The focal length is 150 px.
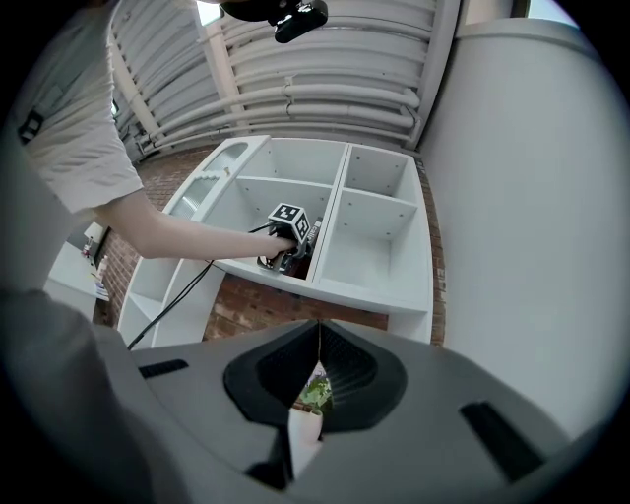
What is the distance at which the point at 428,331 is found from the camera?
270mm

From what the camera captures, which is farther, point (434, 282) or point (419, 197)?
point (434, 282)

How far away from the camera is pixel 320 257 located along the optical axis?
1.167ft

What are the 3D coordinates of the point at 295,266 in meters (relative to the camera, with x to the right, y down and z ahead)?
(-0.060, 0.050, 0.417)

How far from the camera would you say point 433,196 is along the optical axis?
80.7 centimetres

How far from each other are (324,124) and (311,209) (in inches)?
38.06

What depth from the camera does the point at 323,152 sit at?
63.7 cm

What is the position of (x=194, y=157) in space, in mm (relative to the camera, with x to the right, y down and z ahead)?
(-1454, -1087, 1296)

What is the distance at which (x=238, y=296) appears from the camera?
1.998ft

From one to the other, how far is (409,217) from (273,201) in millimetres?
525

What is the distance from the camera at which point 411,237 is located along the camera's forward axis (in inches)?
16.88

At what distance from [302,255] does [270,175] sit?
575 mm

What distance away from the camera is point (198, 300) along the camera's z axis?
44.2 cm

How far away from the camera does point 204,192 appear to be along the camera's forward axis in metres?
0.48

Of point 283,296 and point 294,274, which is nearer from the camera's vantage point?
point 294,274

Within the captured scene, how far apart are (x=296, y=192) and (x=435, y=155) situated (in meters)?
1.07

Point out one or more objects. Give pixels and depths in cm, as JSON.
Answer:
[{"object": "shelf", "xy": [296, 174], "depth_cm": 79.2}]

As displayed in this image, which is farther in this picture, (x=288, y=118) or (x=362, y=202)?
(x=288, y=118)
